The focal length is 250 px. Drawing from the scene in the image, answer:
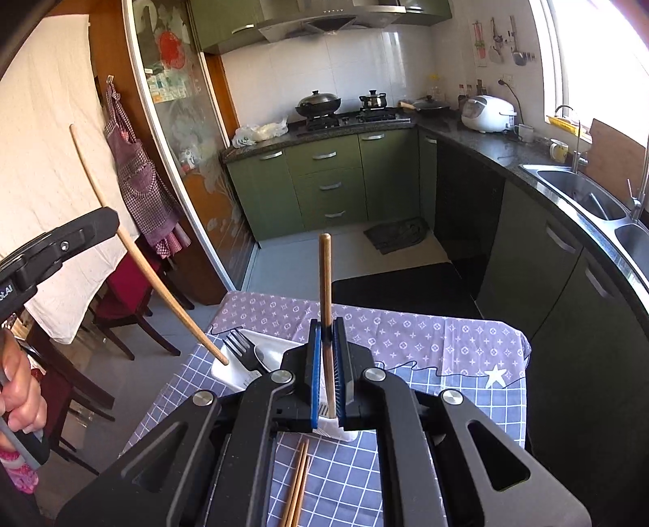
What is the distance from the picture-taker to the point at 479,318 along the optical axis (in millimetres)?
1050

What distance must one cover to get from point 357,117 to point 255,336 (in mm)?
1707

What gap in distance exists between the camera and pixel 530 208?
561mm

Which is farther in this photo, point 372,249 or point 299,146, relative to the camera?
point 372,249

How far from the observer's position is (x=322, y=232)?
188.5 cm

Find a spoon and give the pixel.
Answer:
(264, 356)

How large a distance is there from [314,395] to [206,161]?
5.025ft

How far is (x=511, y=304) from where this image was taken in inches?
30.13

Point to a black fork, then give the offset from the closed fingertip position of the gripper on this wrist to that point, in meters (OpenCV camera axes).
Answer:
[239, 348], offset (-0.090, 0.051, 0.120)

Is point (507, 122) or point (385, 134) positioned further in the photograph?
point (385, 134)

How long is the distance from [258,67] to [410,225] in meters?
1.746

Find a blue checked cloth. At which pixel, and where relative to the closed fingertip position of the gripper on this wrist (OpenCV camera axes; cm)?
(348,474), offset (3.3, 22.8, 10.7)

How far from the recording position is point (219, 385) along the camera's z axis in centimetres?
37.2

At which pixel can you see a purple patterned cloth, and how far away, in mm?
(426, 335), 372 mm

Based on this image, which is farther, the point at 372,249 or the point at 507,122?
the point at 372,249

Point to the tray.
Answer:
(284,345)

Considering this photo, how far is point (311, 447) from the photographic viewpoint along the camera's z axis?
27.5 centimetres

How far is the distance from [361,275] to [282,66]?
170.6 cm

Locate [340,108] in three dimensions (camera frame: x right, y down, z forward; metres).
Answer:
(0.149, -1.270, 1.706)

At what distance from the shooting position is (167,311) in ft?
5.322

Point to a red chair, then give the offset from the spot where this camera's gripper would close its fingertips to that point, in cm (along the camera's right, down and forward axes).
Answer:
[125, 292], offset (-100.6, 9.0, 85.2)

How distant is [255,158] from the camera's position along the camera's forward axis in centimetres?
146.7

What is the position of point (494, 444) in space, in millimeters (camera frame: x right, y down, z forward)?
(49, 50, 44)
